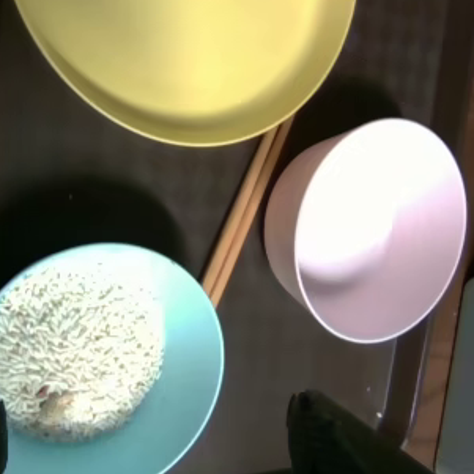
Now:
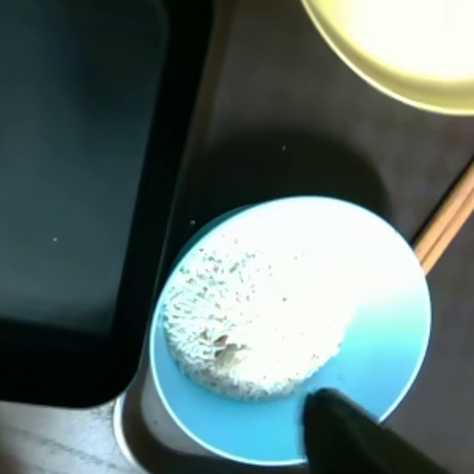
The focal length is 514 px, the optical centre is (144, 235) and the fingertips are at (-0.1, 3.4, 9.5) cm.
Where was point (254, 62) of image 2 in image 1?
[25, 120]
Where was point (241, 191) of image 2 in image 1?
[37, 244]
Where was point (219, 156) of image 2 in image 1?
[12, 213]
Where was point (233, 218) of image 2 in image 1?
[32, 271]
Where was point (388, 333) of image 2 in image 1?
[194, 351]
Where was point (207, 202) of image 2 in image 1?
[6, 260]
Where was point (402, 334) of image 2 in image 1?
[204, 351]
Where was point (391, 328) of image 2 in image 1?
[196, 347]
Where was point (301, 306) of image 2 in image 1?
[115, 341]
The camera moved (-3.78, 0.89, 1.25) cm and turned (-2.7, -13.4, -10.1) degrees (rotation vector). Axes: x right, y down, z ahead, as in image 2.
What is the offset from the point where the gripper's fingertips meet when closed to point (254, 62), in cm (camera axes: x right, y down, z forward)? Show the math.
Same point in image 1: (25, 120)
Lens distortion: small
Corrected for the turn = (25, 120) rotated by (2.7, 13.4, 10.1) degrees = (170, 89)
Parallax in x = 170 - 254 = -84 px
Pixels from centre = 170 - 144 = 26 px
Depth = (focal length * move right - pixels from centre * move ahead) / parallax = (514 * (-3.78) - 26 * 1.25) / (-84) = (-1942.92 - 32.5) / (-84) = -1975.42 / (-84) = 23.5 cm
Right of the camera = (x - centre x) * depth / focal length = (254 - 144) * 23.5 / 514 = 5.0 cm
Down from the camera = (y - centre y) * depth / focal length = (62 - 235) * 23.5 / 514 = -7.9 cm
Offset = (right, down, depth) - fingertips = (5.0, -7.9, 23.5) - (-0.1, 3.4, 9.5) = (5.1, -11.3, 14.0) cm
Between the fingers? no
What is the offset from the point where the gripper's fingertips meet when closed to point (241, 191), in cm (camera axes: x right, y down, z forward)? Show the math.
Same point in image 1: (37, 244)
Lens distortion: small
Corrected for the turn = (37, 244) rotated by (2.7, 13.4, 10.1) degrees = (160, 212)
Parallax in x = 160 - 241 = -81 px
Pixels from centre = 160 - 144 = 16 px
Depth = (focal length * move right - pixels from centre * move ahead) / parallax = (514 * (-3.78) - 16 * 1.25) / (-81) = (-1942.92 - 20) / (-81) = -1962.92 / (-81) = 24.2 cm
Right of the camera = (x - centre x) * depth / focal length = (241 - 144) * 24.2 / 514 = 4.6 cm
Down from the camera = (y - centre y) * depth / focal length = (191 - 235) * 24.2 / 514 = -2.1 cm
Offset = (right, down, depth) - fingertips = (4.6, -2.1, 24.2) - (-0.1, 3.4, 9.5) = (4.7, -5.5, 14.7) cm
Between the fingers? no
